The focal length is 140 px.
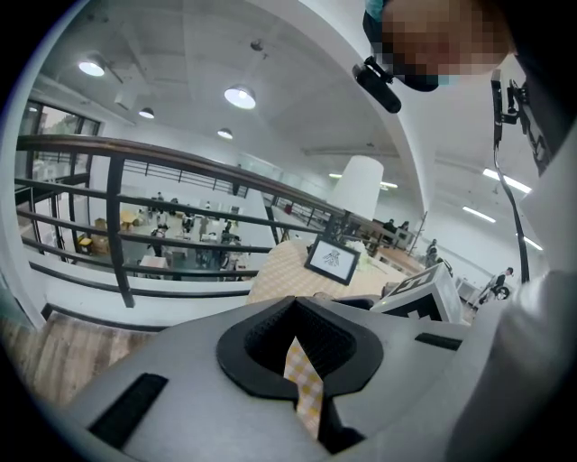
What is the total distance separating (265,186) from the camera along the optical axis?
63.9 centimetres

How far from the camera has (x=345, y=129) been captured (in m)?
2.926

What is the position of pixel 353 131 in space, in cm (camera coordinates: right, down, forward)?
(156.3, -251.9, 286.2)

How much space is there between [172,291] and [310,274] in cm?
82.7

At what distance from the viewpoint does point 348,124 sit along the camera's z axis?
2697mm

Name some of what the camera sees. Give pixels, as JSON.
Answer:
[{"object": "dark railing", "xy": [115, 227]}]

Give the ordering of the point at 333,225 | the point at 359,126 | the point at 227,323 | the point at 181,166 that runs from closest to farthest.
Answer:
the point at 227,323 → the point at 181,166 → the point at 333,225 → the point at 359,126

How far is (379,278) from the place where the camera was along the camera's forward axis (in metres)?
0.516

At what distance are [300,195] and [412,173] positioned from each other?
2374mm

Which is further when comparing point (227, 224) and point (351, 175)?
point (227, 224)

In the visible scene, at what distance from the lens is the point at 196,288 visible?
74.0 centimetres

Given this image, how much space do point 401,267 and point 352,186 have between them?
4.476ft

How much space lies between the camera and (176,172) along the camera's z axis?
374.8cm

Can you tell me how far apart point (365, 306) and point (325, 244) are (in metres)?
0.238

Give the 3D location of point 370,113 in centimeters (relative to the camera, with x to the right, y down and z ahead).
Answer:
(155.3, -234.3, 201.5)

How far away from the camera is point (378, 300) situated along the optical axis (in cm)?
17.7

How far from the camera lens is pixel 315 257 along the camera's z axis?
0.398m

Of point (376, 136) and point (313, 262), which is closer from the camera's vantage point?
point (313, 262)
